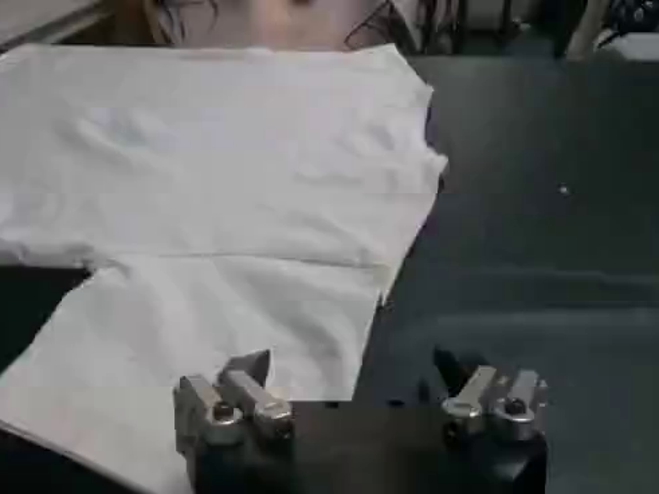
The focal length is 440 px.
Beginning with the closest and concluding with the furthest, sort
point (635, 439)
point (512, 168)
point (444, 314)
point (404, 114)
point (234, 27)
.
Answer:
point (635, 439) < point (444, 314) < point (512, 168) < point (404, 114) < point (234, 27)

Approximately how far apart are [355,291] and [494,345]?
0.281 feet

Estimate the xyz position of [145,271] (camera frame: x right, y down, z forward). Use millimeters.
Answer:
(-122, 16, 290)

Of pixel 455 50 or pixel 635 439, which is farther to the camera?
pixel 455 50

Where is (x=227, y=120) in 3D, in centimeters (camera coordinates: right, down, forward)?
(-10.7, -13.2, 46.0)

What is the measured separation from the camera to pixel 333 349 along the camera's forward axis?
0.239 metres

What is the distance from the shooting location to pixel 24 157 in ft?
1.366

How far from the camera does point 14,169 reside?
0.401 metres

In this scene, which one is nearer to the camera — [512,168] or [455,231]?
[455,231]

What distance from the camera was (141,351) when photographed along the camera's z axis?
0.246m

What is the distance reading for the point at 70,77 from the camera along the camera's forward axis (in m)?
0.560

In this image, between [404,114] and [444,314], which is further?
[404,114]

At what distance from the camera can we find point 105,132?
446 millimetres

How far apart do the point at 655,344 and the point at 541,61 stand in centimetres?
45.8

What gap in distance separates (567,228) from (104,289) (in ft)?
1.063

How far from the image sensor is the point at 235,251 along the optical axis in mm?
303

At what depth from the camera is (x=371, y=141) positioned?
0.418 meters

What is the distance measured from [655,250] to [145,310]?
1.119ft

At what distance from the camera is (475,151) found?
40.8 cm

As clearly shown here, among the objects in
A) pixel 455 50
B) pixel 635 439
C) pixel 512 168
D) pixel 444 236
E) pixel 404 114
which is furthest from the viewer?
pixel 455 50

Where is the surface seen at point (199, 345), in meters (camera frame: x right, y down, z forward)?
(-0.074, 0.056, 0.248)

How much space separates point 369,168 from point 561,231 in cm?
16.0
